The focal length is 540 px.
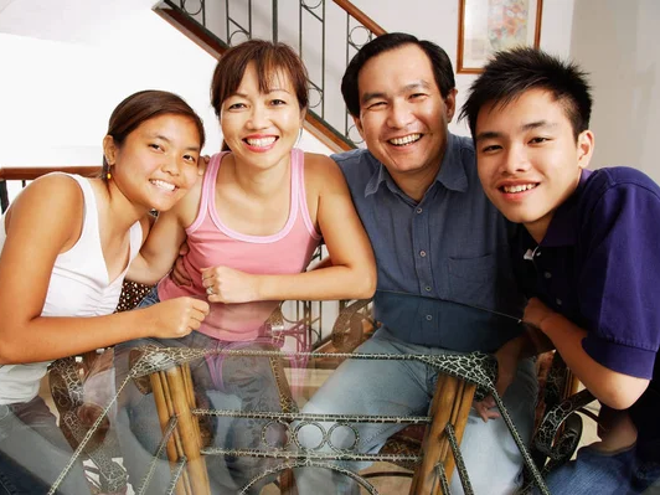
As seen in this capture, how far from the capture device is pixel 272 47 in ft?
4.31

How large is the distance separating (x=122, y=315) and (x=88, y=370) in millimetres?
133

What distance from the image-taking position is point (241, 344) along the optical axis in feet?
4.16

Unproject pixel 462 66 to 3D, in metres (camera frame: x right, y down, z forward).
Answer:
(1.10, -1.51, 4.53)

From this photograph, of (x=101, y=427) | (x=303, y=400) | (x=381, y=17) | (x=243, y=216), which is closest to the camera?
(x=101, y=427)

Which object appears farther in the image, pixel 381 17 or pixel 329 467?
pixel 381 17

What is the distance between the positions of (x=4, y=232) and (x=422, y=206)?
101cm

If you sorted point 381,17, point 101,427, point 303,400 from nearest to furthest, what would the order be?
point 101,427, point 303,400, point 381,17

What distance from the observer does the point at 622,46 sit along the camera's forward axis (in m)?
3.41

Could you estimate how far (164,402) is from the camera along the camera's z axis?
1.07 meters

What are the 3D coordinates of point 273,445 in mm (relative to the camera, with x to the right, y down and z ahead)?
(-115, 404, 1091)

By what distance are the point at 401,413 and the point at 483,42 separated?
4.03 metres

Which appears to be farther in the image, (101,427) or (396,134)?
(396,134)

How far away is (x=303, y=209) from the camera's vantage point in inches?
56.8

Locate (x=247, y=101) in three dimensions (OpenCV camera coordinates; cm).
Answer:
(-20, -35, 130)

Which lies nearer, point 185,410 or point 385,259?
point 185,410

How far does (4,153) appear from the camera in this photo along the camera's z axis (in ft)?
16.1

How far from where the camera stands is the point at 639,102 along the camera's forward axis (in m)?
3.17

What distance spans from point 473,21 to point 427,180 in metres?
3.60

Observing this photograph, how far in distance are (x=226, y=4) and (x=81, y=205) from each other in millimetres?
3454

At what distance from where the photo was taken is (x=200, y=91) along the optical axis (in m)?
3.63

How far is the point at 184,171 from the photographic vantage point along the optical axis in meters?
1.27

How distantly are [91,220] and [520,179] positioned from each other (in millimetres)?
918
